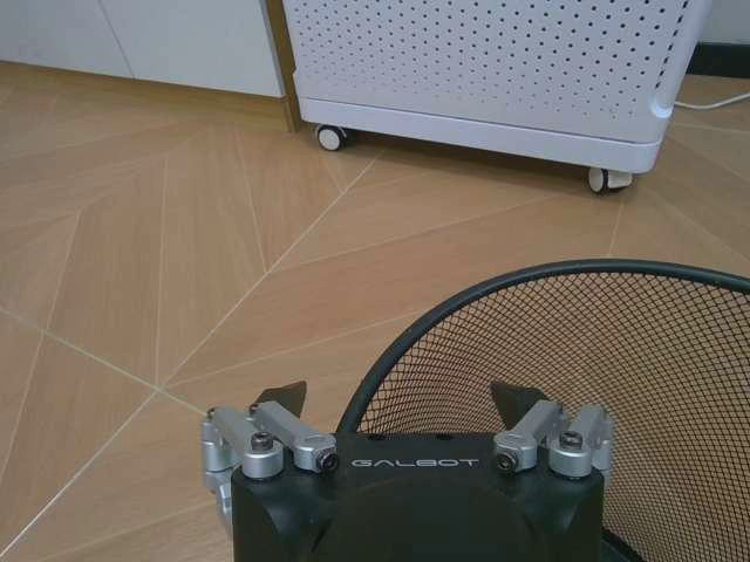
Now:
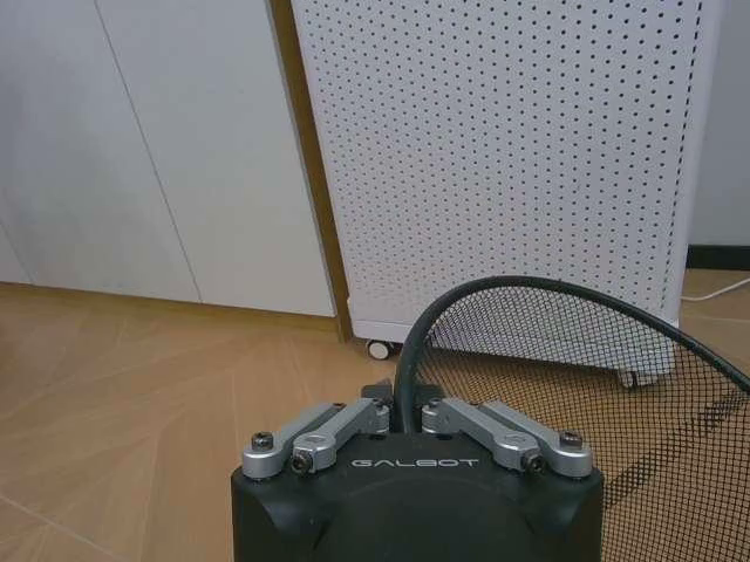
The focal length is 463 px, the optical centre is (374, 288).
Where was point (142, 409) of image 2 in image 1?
[64, 189]
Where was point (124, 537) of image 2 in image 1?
[35, 305]
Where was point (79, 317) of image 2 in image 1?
out of view
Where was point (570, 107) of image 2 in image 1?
out of view
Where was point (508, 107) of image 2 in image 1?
out of view
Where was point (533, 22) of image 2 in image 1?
out of view
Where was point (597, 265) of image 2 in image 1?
[588, 23]
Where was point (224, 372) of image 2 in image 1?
[157, 157]
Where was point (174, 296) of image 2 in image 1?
[101, 70]
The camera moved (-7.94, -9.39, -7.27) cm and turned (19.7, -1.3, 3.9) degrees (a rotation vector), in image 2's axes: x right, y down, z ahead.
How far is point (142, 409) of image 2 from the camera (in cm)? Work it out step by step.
Same point in image 1: (64, 189)
Lens distortion: small
With the camera's turn undone = (64, 189) rotated by (-19.7, 1.3, -3.9) degrees = (80, 371)
Disparity in x = 80 - 142 = -62 px
Pixels from centre = 80 - 374 = -294 px
Depth = (focal length * move right - pixels from centre * move ahead) / disparity = (463 * (-7.94) - (-294) * (-7.27)) / (-62) = (-3676.22 - 2137.38) / (-62) = -5813.6 / (-62) = 93.8 cm
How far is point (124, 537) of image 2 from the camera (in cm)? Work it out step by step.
Same point in image 1: (35, 305)
Lens distortion: small
With the camera's turn undone = (35, 305) rotated by (-19.7, 1.3, -3.9) degrees = (31, 497)
Disparity in x = 31 - 124 = -93 px
Pixels from centre = 31 - 374 = -343 px
Depth = (focal length * move right - pixels from centre * move ahead) / disparity = (463 * (-7.94) - (-343) * (-7.27)) / (-93) = (-3676.22 - 2493.61) / (-93) = -6169.83 / (-93) = 66.3 cm
